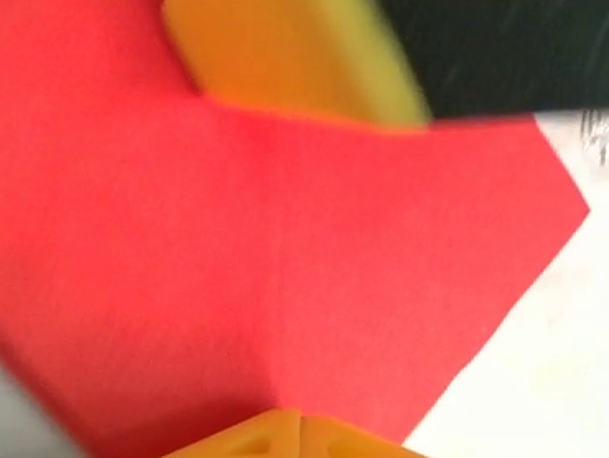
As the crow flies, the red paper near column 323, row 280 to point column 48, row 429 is 0.044 meters.
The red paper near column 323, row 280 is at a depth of 0.102 meters.
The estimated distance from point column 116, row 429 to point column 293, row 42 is 0.053 meters.
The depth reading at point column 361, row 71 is 0.061 meters.
